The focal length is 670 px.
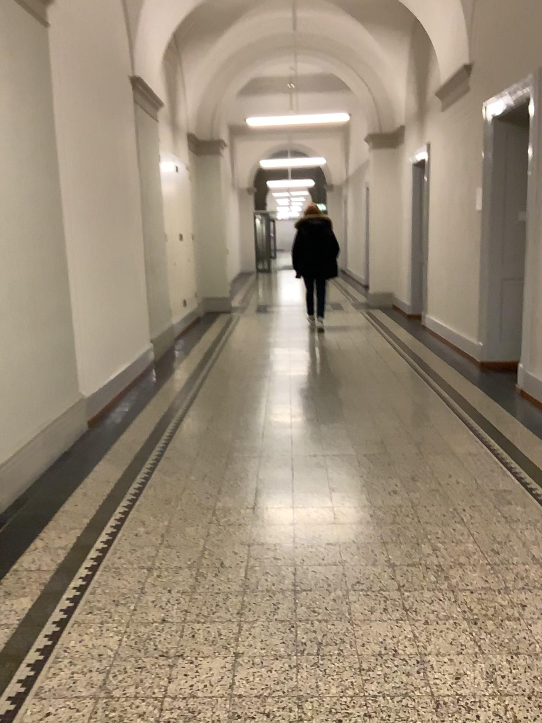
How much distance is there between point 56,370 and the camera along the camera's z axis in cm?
440

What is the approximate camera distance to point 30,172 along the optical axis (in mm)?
4029

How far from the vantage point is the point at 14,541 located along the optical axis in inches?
123

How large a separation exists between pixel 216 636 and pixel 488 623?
95 centimetres

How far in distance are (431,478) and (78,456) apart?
2.16 metres

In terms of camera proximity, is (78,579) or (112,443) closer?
(78,579)

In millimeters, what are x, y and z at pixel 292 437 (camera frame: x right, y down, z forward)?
(145, 505, 4504)

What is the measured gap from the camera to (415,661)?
2185mm

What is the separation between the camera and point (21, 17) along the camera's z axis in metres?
3.88

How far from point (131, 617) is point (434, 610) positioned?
3.62ft

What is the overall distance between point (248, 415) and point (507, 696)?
3.14m

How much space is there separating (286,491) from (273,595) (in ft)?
3.51

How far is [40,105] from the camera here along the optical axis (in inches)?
165

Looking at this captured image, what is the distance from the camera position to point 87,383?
4990 millimetres

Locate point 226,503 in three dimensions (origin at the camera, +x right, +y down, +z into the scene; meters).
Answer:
(-0.23, 0.74, 3.51)

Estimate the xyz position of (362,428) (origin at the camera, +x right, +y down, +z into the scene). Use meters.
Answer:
(0.63, 0.46, 4.65)

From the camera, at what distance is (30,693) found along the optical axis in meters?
2.09

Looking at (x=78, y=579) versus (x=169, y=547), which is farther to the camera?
(x=169, y=547)

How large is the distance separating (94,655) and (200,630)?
37cm

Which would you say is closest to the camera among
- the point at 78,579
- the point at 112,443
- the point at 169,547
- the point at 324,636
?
the point at 324,636

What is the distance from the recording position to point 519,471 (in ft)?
12.7

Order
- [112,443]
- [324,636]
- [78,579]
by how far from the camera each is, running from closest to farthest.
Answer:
[324,636] → [78,579] → [112,443]
